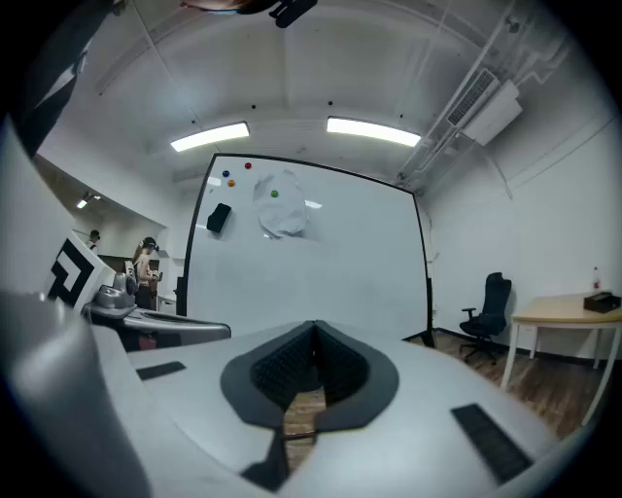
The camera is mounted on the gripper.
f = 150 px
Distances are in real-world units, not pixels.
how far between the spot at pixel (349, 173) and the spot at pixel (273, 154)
about 2.08 m
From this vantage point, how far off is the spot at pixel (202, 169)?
about 2.20 m
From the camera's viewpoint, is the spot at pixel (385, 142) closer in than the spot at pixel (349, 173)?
nope
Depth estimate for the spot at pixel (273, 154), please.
about 2.19 m
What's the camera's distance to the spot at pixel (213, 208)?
about 0.52 m
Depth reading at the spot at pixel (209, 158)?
about 1.98 m
